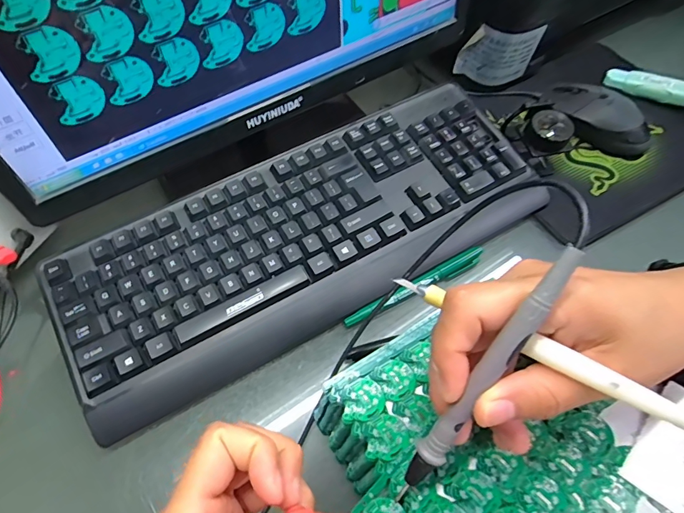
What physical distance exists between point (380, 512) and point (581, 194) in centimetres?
35.6

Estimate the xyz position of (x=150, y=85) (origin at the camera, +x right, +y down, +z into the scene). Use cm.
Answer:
(-14.1, -12.6, 30.0)

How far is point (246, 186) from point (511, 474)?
0.938ft

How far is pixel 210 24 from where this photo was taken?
0.978ft

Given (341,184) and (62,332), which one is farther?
(341,184)

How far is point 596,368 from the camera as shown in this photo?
179 mm

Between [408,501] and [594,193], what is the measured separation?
0.357 m

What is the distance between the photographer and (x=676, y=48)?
59.3cm

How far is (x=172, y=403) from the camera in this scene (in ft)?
1.064

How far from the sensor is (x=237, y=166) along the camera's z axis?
466mm

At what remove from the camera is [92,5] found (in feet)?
0.818

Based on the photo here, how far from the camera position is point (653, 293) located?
198 mm

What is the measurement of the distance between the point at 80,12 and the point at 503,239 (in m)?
0.375

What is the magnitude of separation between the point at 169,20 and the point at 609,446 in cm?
36.2

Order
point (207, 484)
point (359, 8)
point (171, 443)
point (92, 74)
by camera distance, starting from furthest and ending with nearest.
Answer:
point (359, 8) → point (171, 443) → point (92, 74) → point (207, 484)

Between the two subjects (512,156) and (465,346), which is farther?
(512,156)

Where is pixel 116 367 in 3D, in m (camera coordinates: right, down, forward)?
(-0.168, 0.082, 0.300)

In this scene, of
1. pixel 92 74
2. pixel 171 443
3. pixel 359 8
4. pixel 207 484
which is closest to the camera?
pixel 207 484

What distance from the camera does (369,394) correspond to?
239 mm

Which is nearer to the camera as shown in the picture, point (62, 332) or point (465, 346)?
point (465, 346)

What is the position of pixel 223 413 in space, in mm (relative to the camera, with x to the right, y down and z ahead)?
(-92, 120, 317)

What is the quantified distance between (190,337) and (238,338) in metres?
0.053

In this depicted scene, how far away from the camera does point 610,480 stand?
21.9cm
